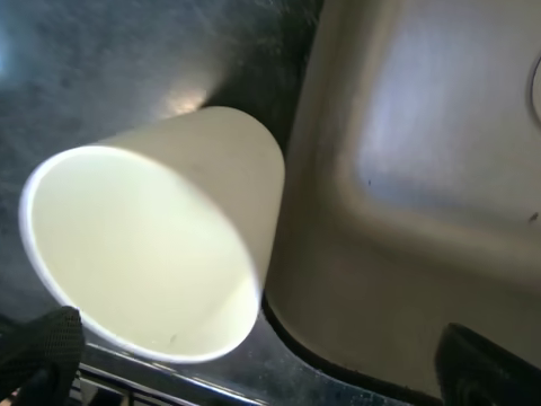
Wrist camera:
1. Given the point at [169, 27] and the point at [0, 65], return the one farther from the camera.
The point at [0, 65]
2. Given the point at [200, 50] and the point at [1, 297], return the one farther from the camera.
The point at [1, 297]
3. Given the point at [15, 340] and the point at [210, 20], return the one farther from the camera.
The point at [210, 20]
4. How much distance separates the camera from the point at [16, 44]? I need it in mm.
188 millimetres
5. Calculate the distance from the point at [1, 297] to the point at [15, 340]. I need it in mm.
284 millimetres
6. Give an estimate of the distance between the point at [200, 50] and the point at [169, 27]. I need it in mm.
17 millimetres
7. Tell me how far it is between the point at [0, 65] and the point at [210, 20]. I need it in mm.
125 millimetres
